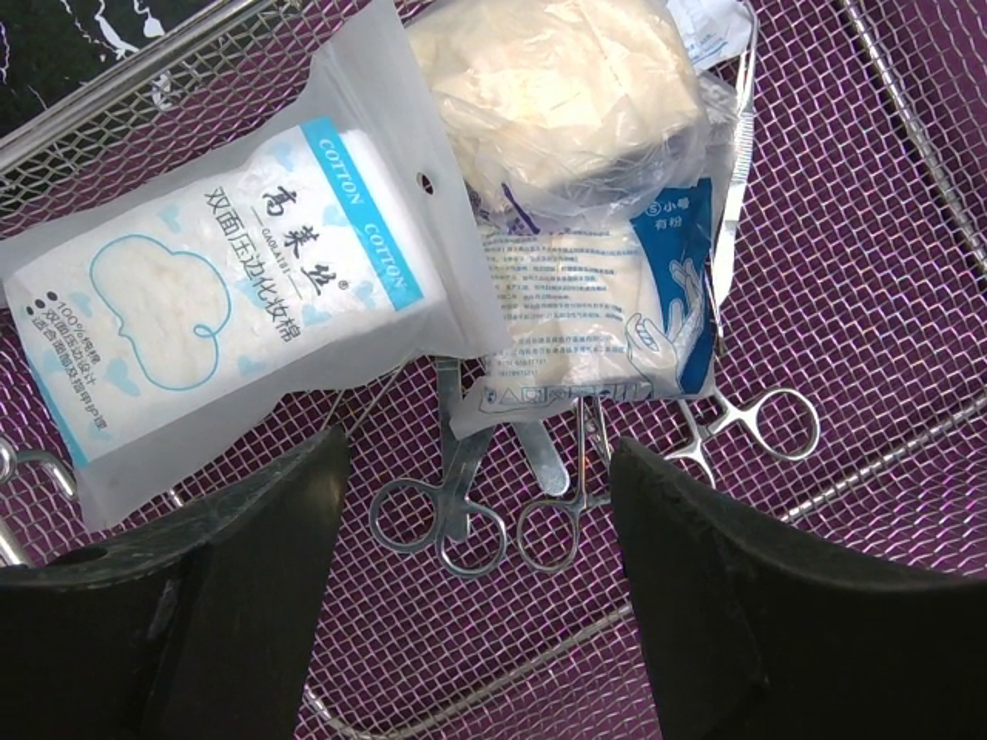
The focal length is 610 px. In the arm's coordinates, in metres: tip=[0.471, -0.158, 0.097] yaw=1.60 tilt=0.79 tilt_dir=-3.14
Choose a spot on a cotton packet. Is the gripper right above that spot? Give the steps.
Cotton packet: pixel (233, 309)
Where the gripper would land: (474, 418)
Offset right in the image ≈ -0.071 m
Offset up in the image ≈ 0.035 m
Image right, in the arm's axes = (cos(yaw), sin(yaw)) = (cos(1.60), sin(1.60)) = (-0.029, 1.000)
Image up, in the arm's axes = (-sin(yaw), cos(yaw)) = (-1.000, -0.029)
Move = offset right * image right + offset up * image up = -0.071 * (-0.029, 1.000) + 0.035 * (-1.000, -0.029) = (-0.033, -0.072) m
Goal = tip + move = (0.471, -0.158) + (-0.033, -0.072) = (0.438, -0.230) m
Distance to move = sqrt((-0.033)^2 + (-0.072)^2) = 0.079 m
Lined up (within 0.02 m)? 0.079 >= 0.02, so no
